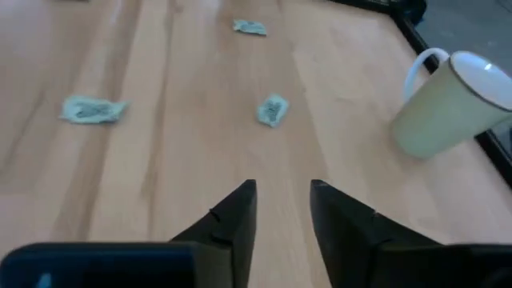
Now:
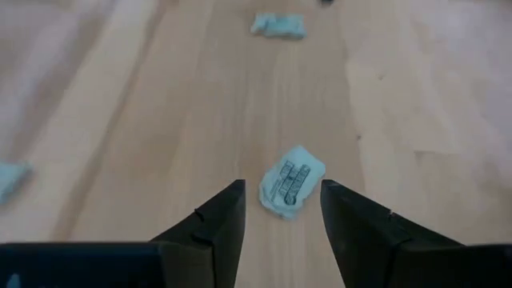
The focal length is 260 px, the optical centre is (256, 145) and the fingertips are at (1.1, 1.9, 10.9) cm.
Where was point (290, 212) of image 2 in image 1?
[274, 124]
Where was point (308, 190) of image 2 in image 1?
[281, 114]
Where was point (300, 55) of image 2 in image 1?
[265, 46]
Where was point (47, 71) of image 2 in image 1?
[110, 48]
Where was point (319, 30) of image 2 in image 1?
[275, 32]
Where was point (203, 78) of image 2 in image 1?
[211, 57]
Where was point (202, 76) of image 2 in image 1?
[209, 56]
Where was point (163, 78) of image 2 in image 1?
[187, 57]
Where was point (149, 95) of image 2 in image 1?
[181, 66]
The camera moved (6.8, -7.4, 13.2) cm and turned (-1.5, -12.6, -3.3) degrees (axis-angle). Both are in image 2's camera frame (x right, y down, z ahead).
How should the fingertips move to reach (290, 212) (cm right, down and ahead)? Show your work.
In image 1: (274, 124)
Lens distortion: small
Corrected for the turn = (274, 124) rotated by (1.5, 12.6, 3.3) degrees = (335, 119)
Disparity in y = 119 − 212 = -93 px
Pixels from centre = 119 − 145 = -26 px
Depth = (focal length × move down − pixels from centre × move ahead) / disparity = (260 × (-7.4) − (-26) × 13.2) / (-93) = (-1924 − (-343.2)) / (-93) = -1580.8 / (-93) = 17.0 cm
Right of the camera = (x − centre x) × depth / focal length = (290 − 256) × 17.0 / 260 = 2.2 cm
Down from the camera = (y − centre y) × depth / focal length = (212 − 145) × 17.0 / 260 = 4.4 cm
Offset = (right, down, depth) − fingertips = (2.2, 4.4, 17.0) − (1.1, 1.9, 10.9) = (1.1, 2.5, 6.1) cm
Is that point where the fingertips would close? no
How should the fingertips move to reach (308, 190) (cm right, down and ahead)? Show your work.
In image 1: (281, 114)
Lens distortion: small
Corrected for the turn = (281, 114) rotated by (1.5, 12.6, 3.3) degrees = (343, 109)
Disparity in y = 109 − 190 = -81 px
Pixels from centre = 109 − 145 = -36 px
Depth = (focal length × move down − pixels from centre × move ahead) / disparity = (260 × (-7.4) − (-36) × 13.2) / (-81) = (-1924 − (-475.2)) / (-81) = -1448.8 / (-81) = 17.9 cm
Right of the camera = (x − centre x) × depth / focal length = (308 − 256) × 17.9 / 260 = 3.6 cm
Down from the camera = (y − centre y) × depth / focal length = (190 − 145) × 17.9 / 260 = 3.1 cm
Offset = (right, down, depth) − fingertips = (3.6, 3.1, 17.9) − (1.1, 1.9, 10.9) = (2.5, 1.2, 7.0) cm
Is that point where the fingertips would close? no
